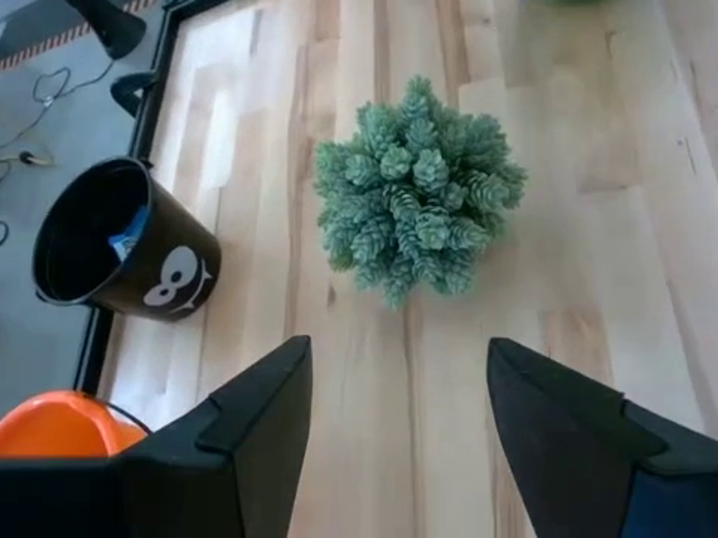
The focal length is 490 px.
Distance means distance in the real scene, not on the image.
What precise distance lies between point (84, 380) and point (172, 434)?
1.713ft

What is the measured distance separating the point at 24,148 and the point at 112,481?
3101mm

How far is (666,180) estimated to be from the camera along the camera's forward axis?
0.36 metres

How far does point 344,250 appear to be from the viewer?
1.056ft

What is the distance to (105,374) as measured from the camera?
514mm

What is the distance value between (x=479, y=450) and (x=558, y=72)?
328 millimetres

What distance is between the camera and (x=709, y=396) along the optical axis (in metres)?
0.30

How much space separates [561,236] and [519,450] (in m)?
0.31

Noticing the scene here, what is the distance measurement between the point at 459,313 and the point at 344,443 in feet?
0.45

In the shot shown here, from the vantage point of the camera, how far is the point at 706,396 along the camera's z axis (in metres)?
0.30

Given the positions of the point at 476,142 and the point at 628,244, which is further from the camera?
the point at 628,244

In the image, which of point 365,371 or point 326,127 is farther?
point 326,127

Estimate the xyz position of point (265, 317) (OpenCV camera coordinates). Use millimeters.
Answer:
(-88, 46, 457)

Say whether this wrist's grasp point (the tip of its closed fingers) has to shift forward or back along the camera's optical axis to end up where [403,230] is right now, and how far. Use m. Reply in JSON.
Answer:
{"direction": "forward", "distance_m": 0.191}

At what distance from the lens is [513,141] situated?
1.379ft

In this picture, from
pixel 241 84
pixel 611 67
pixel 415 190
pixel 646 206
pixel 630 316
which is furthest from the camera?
pixel 241 84

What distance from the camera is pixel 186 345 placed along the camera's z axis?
48.4 cm

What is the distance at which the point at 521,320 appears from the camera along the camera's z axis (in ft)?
1.18

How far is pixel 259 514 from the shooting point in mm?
67

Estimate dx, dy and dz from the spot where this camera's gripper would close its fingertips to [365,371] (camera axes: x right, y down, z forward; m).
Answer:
(-0.004, 0.064, 0.287)

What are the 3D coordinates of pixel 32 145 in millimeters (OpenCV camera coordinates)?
(-1702, -642, 2497)

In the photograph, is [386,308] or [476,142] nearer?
[476,142]

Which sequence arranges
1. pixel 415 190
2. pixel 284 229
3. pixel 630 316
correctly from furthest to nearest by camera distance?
pixel 284 229 → pixel 630 316 → pixel 415 190

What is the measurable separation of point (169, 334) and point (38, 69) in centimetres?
309.8

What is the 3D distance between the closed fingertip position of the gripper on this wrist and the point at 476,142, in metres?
0.23

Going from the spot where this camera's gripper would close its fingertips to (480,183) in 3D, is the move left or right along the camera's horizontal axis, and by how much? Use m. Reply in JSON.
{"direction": "right", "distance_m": 0.064}

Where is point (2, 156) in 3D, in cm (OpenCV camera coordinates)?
(-192.9, -61.0, 259.0)
